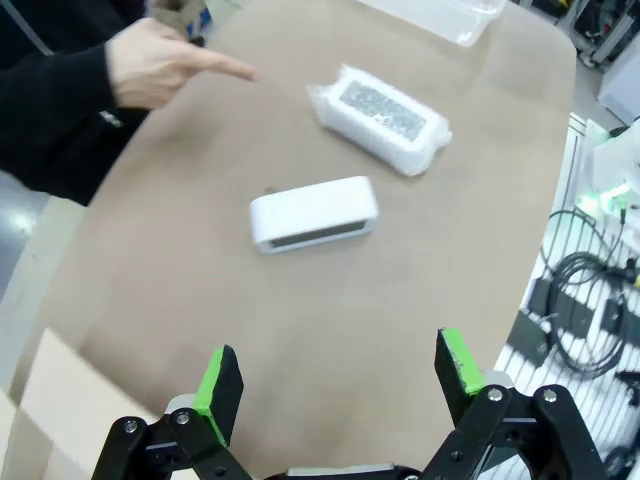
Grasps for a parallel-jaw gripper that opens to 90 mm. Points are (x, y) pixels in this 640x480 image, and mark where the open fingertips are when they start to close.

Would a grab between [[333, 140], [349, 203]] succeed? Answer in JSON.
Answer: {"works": false, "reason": "finger_hits_object"}

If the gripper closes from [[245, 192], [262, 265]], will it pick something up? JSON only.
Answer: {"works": false, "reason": "off_balance"}

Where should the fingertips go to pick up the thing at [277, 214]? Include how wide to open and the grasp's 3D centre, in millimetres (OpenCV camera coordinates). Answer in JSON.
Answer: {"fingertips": [[314, 180], [315, 255]], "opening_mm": 89, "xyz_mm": [-3, -29, 405]}

